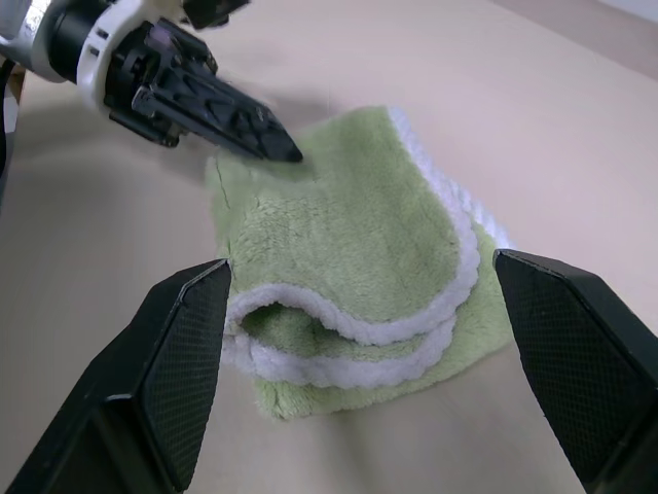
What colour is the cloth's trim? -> White
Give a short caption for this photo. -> Robot grippers around a cloth
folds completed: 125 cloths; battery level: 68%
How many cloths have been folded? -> 125 cloths have been folded.
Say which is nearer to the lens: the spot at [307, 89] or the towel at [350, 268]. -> The towel at [350, 268].
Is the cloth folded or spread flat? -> Folded over
